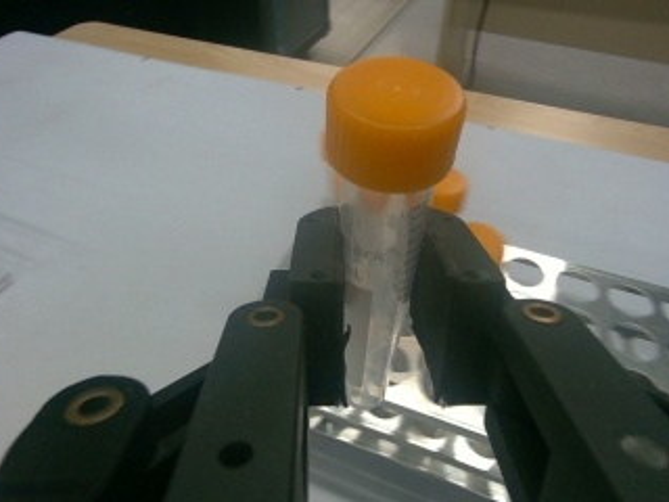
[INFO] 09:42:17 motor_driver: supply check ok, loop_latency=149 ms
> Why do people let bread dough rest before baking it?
Resting gives the yeast time to make gas, so the dough rises and the bread turns out lighter.
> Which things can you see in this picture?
I can see a black gripper, a clear tube with an orange cap, more orange caps behind it, a metal rack with round holes, and a white tabletop with a wooden edge.
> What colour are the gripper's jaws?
The gripper's jaws are black.
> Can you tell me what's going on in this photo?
A black gripper is holding a clear plastic tube with an orange screw cap above a white table, with a perforated metal rack and more orange caps behind it.
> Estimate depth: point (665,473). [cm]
~4.3 cm.
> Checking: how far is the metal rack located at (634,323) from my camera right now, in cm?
~19.1 cm.
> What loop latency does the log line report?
149 ms
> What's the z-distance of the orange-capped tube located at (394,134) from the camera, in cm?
~5.7 cm.
